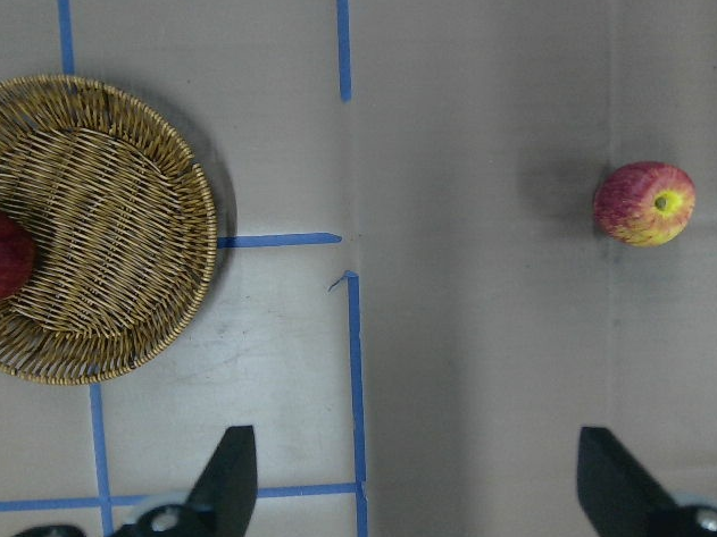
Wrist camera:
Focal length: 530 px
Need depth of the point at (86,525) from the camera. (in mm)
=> 487 millimeters
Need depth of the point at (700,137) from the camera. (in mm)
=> 479 millimeters
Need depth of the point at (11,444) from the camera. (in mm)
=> 479 millimeters
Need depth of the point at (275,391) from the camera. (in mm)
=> 483 millimeters
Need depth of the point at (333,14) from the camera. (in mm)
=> 458 millimeters
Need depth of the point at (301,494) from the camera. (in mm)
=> 492 millimeters
